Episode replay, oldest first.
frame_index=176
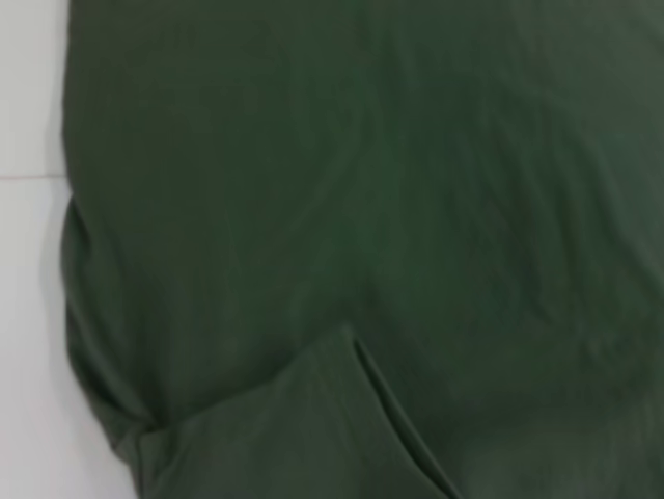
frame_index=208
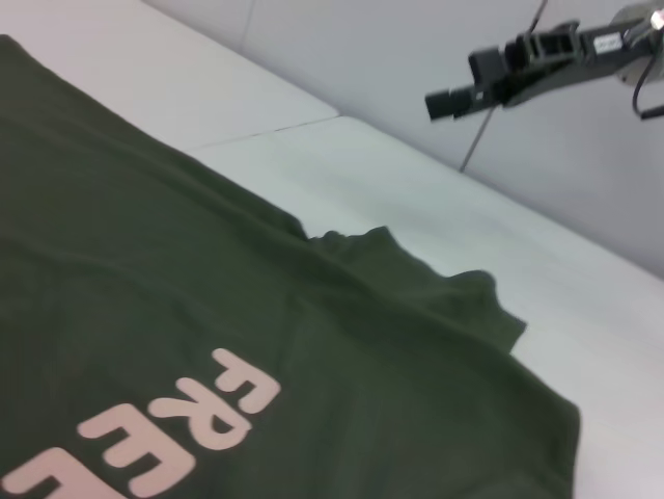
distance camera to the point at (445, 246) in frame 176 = 13 inches
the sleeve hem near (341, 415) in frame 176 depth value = 11 inches
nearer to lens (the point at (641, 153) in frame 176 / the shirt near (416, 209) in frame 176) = The shirt near (416, 209) in frame 176
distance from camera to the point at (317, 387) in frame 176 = 11 inches
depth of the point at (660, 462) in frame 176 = 12 inches
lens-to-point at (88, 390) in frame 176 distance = 10 inches
